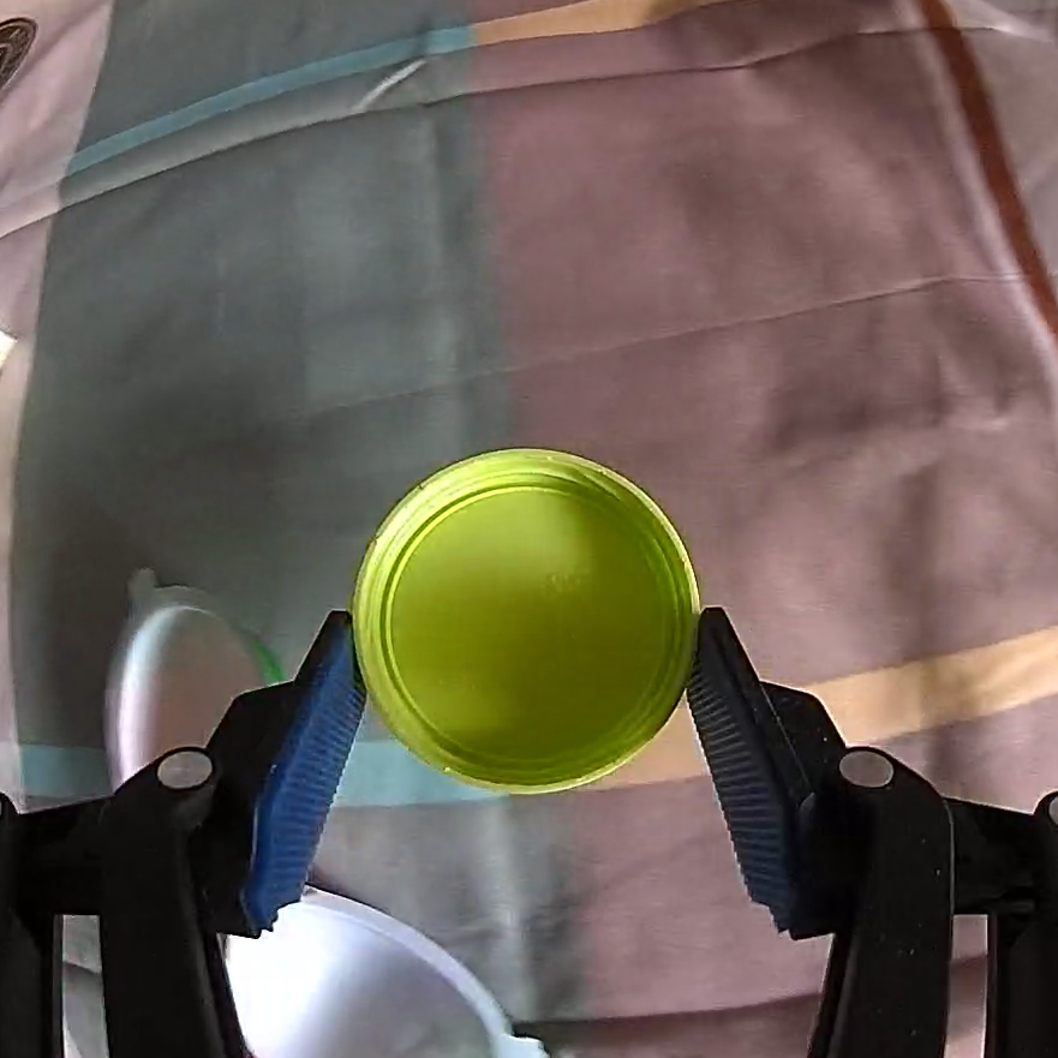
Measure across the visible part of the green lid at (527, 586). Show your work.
True size: about 5.6 cm
Edge pixels: (504, 787), (543, 451)
Size in pixels = sqrt((543 - 504)^2 + (787 - 451)^2) = 338 px
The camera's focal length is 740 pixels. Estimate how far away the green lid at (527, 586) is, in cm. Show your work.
Depth = focal length * true size / size in pixels = 740 * 5.6 / 338 = 12.3 cm
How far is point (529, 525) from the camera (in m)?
0.122
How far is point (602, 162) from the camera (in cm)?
18.5
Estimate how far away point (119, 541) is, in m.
0.175
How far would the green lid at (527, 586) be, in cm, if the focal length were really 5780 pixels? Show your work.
Depth = focal length * true size / size in pixels = 5780 * 5.6 / 338 = 95.8 cm
